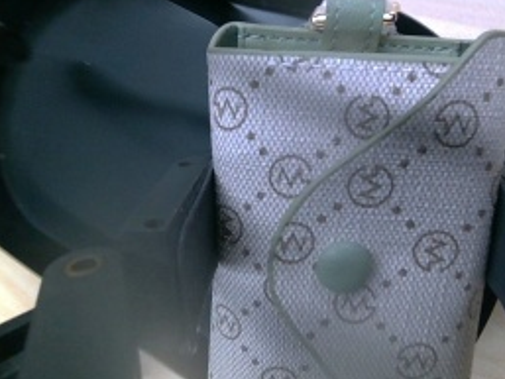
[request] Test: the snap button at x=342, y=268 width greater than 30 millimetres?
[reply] nope
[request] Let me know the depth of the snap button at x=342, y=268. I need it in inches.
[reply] 3.2 inches
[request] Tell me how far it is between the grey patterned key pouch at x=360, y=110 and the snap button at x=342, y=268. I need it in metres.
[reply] 0.030 metres
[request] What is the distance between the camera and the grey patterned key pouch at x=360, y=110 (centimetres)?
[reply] 7.6 centimetres
